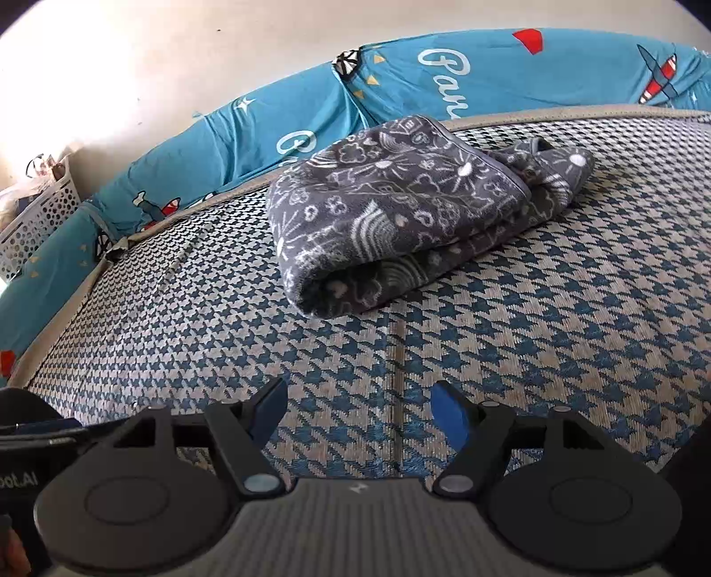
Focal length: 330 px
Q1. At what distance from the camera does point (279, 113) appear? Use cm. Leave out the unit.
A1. 48.8

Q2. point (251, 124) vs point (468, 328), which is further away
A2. point (251, 124)

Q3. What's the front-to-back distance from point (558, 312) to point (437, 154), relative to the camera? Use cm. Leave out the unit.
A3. 9.7

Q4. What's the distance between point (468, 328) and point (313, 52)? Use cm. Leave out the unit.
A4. 58.5

